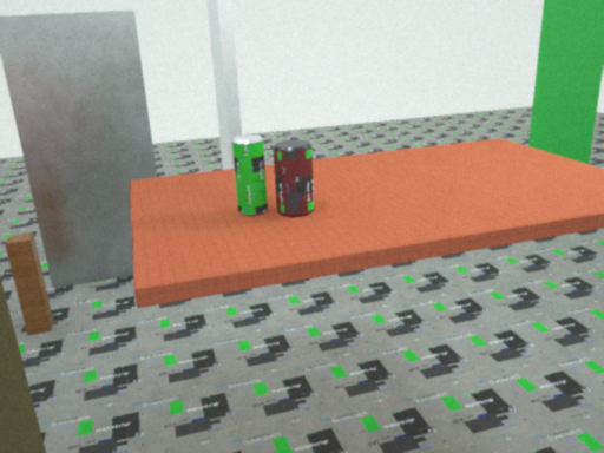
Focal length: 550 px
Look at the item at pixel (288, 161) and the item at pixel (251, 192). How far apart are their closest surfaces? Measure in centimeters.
1.7 centimeters

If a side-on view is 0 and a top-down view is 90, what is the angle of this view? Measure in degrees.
21 deg

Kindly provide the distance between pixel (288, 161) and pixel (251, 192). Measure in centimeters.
8.7 centimeters

